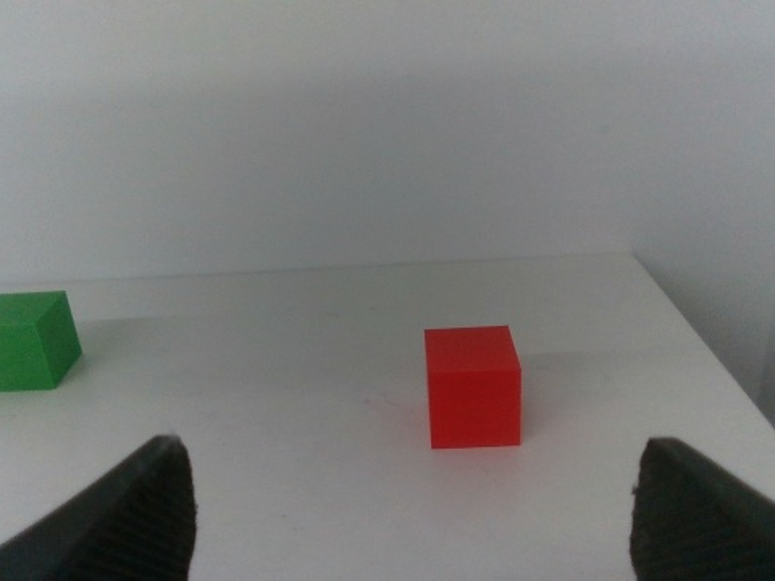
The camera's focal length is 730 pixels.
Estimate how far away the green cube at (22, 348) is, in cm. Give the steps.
Real span ≈ 7.0 cm
Edges: (8, 294), (34, 390)
Span in the image = sqrt((34 - 8)^2 + (390 - 294)^2) = 99 px
Depth = focal length * real span / span in the image = 730 * 7.0 / 99 = 51.6 cm
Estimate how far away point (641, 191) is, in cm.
63.3
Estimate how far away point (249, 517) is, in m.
0.369
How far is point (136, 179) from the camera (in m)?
0.632
